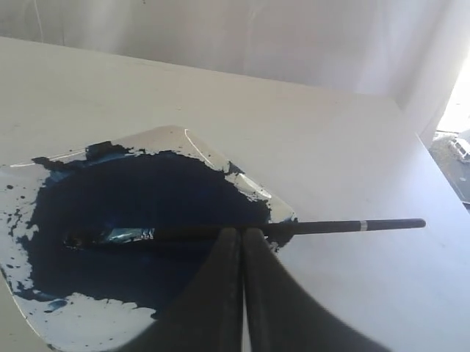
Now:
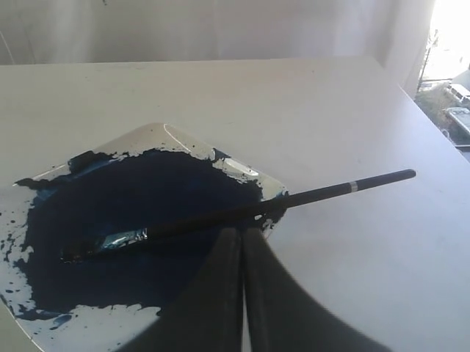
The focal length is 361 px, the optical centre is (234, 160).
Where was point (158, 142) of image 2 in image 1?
[176, 145]
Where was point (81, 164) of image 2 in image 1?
[98, 153]
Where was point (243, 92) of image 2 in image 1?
[264, 111]
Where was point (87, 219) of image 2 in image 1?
[96, 208]
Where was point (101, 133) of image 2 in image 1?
[121, 126]
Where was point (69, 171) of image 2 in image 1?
[85, 158]
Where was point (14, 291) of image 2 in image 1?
[14, 267]
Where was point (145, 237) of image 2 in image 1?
[150, 237]
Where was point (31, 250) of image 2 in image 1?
[37, 229]
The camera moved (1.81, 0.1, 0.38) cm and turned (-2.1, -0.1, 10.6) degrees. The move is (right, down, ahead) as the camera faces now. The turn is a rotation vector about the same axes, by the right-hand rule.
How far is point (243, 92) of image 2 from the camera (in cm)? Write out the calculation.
Same point in image 1: (264, 111)
Lens distortion: small
Without the rotation = (264, 111) rotated by (2.1, 0.1, -10.6) degrees = (254, 93)
Disparity in x = 254 - 243 = 11 px
Pixels from centre = 254 - 234 = 20 px
Depth = (focal length * move right - pixels from centre * move ahead) / disparity = (361 * 1.81 - 20 * 0.38) / 11 = (653.41 - 7.6) / 11 = 645.81 / 11 = 58.7 cm
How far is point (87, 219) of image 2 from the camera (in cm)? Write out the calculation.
Same point in image 1: (96, 208)
Lens distortion: small
Without the rotation = (96, 208) rotated by (2.1, 0.1, -10.6) degrees = (107, 219)
Disparity in x = 107 - 87 = 20 px
Pixels from centre = 107 - 234 = -127 px
Depth = (focal length * move right - pixels from centre * move ahead) / disparity = (361 * 1.81 - (-127) * 0.38) / 20 = (653.41 - (-48.26)) / 20 = 701.67 / 20 = 35.1 cm
